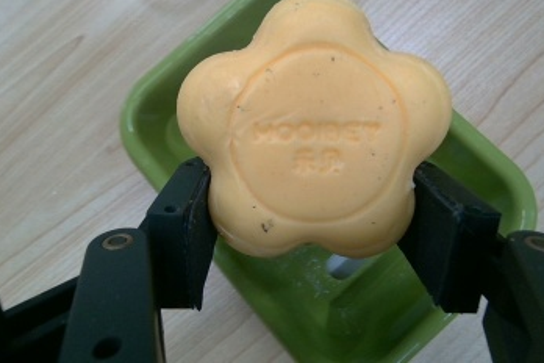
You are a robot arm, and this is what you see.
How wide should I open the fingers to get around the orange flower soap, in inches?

Around 2.0 inches across.

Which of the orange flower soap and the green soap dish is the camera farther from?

It would be the green soap dish.

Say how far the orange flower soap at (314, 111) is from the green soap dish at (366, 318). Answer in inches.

3.5 inches or so.

